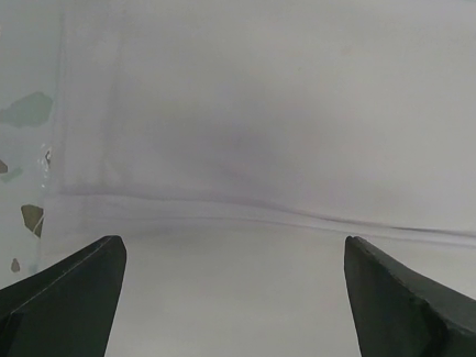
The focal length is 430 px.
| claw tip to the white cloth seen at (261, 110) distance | 7.7 centimeters. |
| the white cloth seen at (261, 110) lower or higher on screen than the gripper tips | Higher. |
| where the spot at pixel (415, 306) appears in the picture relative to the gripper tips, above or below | Below. |
